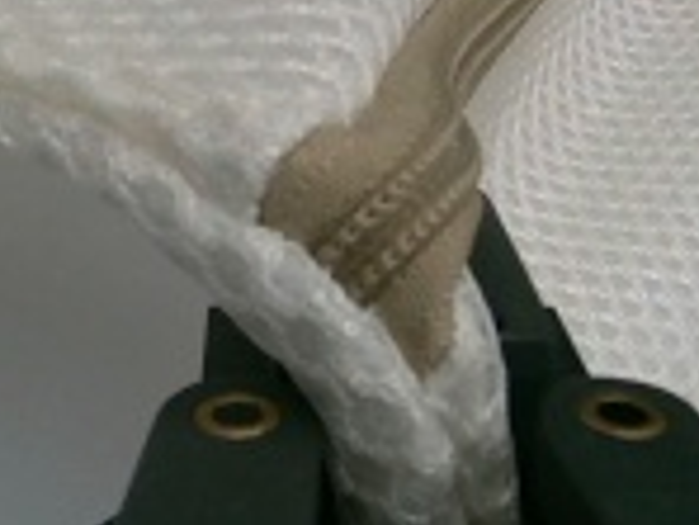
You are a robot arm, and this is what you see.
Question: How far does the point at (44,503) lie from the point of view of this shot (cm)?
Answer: Somewhere near 11.8 cm.

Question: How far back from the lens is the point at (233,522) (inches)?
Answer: It's about 2.4 in away.

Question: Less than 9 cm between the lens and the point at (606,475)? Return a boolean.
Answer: true

